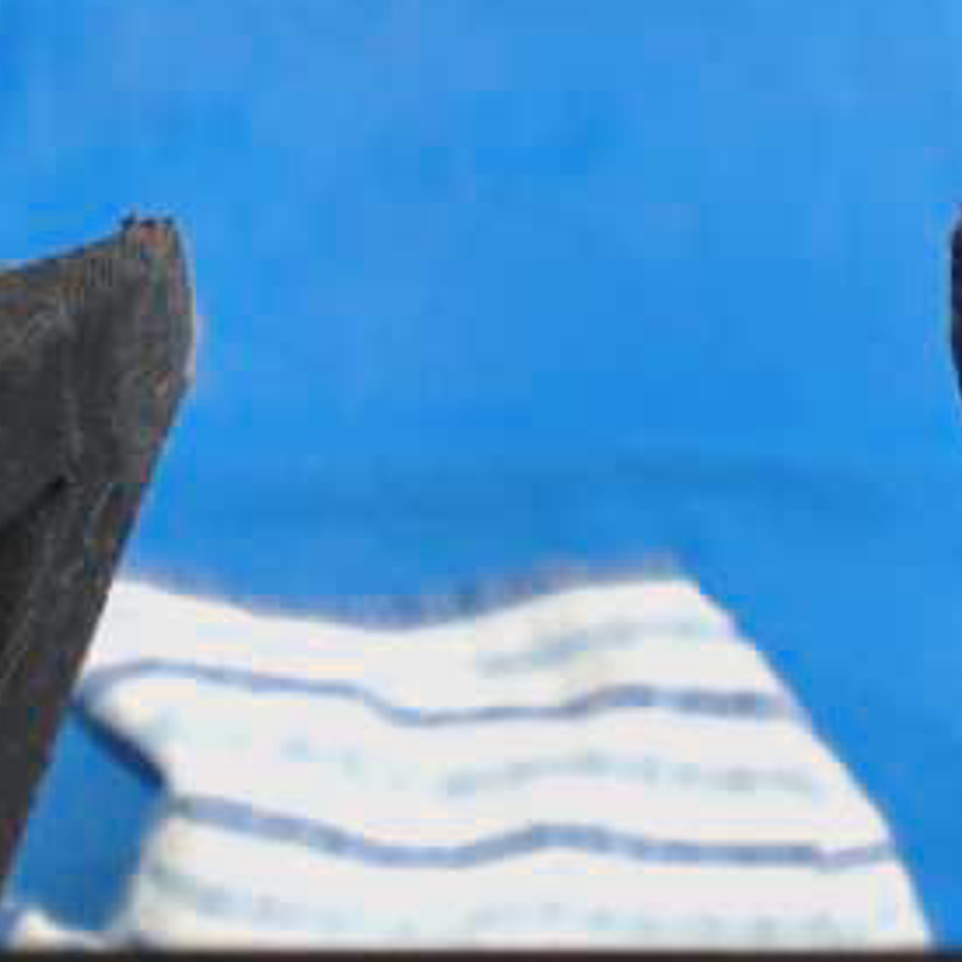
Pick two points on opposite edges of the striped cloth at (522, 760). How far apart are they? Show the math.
Actual span ≈ 14.0 cm
Edges: (145, 760), (834, 760)
Span in the image = 834 - 145 = 689 px
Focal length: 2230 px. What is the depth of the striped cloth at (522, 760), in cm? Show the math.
Distance = focal length × actual span / span in the image = 2230 × 14.0 / 689 = 45.3 cm
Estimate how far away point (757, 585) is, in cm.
49.1
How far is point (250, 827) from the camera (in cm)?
43.9
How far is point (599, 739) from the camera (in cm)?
45.1
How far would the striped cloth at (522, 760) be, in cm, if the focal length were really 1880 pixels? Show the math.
Distance = focal length × actual span / span in the image = 1880 × 14.0 / 689 = 38.2 cm
